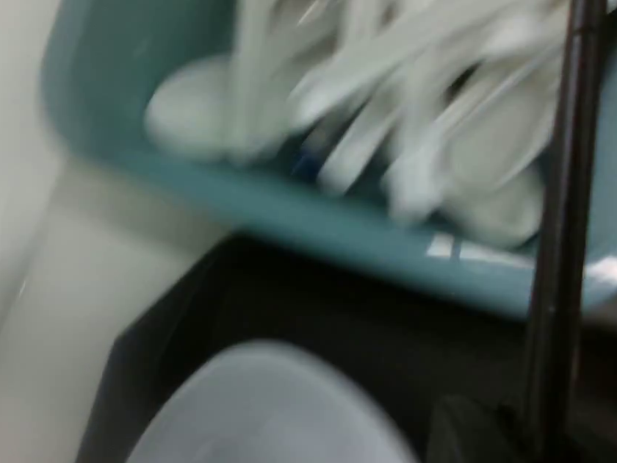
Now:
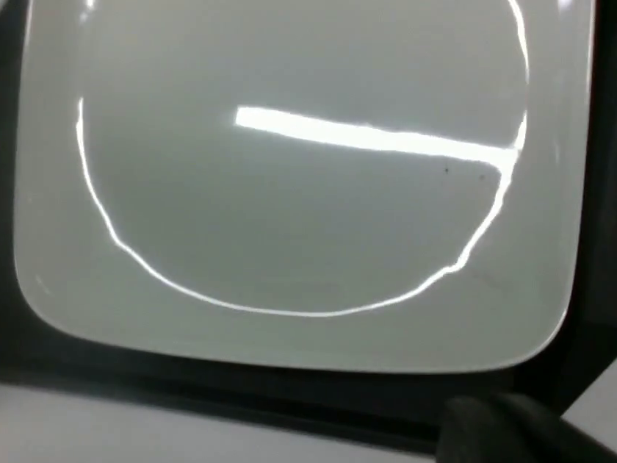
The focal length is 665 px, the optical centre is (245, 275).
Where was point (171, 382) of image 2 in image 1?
out of view
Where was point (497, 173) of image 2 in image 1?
out of view
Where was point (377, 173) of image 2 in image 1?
out of view
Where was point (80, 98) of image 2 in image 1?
out of view
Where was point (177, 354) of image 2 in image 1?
out of view
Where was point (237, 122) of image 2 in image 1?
out of view
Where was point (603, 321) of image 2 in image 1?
out of view
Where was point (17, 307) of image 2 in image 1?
out of view
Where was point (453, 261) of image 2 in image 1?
out of view
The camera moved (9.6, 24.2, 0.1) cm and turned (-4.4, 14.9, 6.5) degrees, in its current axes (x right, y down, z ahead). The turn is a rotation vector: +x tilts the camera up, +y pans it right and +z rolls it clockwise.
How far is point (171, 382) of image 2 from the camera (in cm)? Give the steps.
Same point in image 1: out of view, so can't triangulate
Depth by eye ≈ 30.1 cm
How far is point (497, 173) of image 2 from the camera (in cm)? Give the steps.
Same point in image 1: out of view, so can't triangulate
Depth by eye ≈ 29.7 cm
